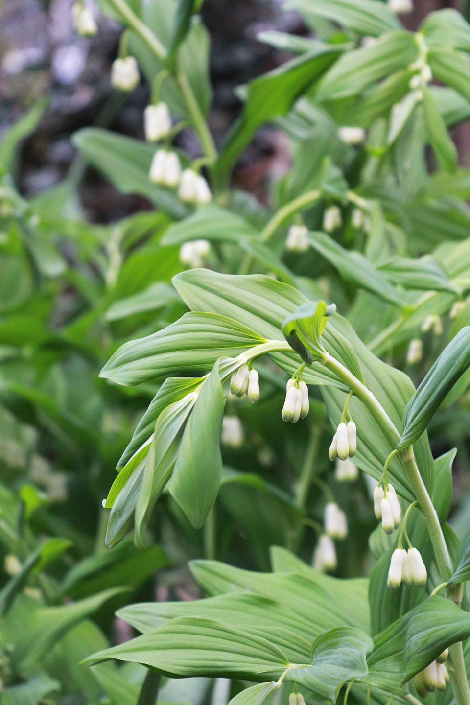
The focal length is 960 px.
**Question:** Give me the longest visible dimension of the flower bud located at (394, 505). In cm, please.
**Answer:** 2.2 centimeters.

